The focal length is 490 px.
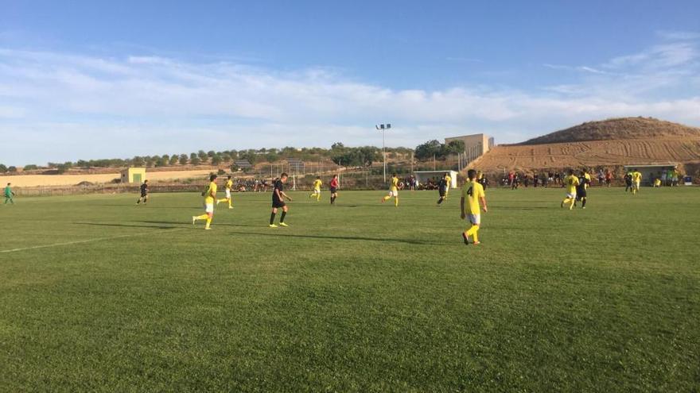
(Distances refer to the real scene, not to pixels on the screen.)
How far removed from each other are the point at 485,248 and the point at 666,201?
19.8 meters

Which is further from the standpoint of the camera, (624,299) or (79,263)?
(79,263)

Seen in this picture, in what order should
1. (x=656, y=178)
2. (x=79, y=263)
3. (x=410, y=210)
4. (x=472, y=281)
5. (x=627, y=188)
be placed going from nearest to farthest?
(x=472, y=281)
(x=79, y=263)
(x=410, y=210)
(x=627, y=188)
(x=656, y=178)

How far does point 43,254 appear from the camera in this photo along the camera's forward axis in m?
11.3

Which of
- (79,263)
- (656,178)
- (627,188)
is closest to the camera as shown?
(79,263)

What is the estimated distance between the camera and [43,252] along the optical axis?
11.7m

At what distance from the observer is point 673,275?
24.7ft

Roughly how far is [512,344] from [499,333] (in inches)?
13.3

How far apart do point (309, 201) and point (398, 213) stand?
41.4 feet

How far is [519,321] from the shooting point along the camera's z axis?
5465 mm

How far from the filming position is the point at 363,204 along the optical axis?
92.9 ft

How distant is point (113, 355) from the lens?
4.77 m

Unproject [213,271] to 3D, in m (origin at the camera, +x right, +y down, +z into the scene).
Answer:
(-2.47, 1.36, 8.81)

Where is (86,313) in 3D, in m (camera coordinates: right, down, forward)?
(-3.38, 1.50, 6.22)

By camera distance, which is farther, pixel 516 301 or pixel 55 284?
pixel 55 284

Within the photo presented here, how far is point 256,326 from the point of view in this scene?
18.1ft

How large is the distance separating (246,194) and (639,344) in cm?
4589

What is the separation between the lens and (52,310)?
6.39 m

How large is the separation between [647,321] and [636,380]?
1.64m

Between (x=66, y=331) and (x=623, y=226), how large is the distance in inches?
555

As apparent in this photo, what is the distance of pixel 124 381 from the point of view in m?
4.19

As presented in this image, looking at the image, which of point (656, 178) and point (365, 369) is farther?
point (656, 178)

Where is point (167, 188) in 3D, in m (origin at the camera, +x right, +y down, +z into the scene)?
(-25.44, -1.11, 67.69)
